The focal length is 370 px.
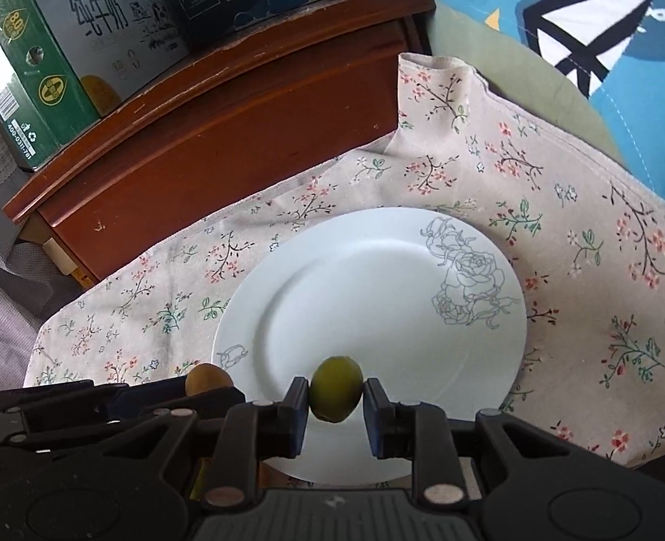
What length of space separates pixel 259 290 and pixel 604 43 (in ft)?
0.900

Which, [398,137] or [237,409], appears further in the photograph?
[398,137]

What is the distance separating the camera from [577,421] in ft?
0.489

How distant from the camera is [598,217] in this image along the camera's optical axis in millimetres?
169

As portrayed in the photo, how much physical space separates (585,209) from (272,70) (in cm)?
27.3

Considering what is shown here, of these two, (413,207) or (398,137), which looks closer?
(413,207)

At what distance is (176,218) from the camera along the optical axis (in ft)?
1.251

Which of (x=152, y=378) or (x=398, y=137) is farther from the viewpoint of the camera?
(x=398, y=137)

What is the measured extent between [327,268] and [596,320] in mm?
193

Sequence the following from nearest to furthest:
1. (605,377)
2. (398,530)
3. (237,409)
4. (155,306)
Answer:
(398,530) < (237,409) < (605,377) < (155,306)

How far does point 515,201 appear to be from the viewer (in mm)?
256

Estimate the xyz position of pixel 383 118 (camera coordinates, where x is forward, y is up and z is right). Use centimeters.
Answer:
(35.2, 15.4, 5.1)

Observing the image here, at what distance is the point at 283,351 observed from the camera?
243 millimetres

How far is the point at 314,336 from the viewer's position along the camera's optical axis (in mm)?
244

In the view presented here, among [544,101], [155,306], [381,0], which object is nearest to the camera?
[544,101]

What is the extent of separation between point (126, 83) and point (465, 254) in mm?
375

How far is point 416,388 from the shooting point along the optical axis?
19.4cm

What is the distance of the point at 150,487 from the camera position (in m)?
0.052

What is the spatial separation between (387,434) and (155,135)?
0.336 metres

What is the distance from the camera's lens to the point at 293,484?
17.8 centimetres

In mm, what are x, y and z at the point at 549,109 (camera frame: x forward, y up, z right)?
(180, 99, 128)

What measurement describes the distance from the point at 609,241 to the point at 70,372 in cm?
48.7

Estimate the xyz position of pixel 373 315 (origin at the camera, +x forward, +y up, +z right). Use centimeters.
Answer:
(23.9, -2.9, 2.7)
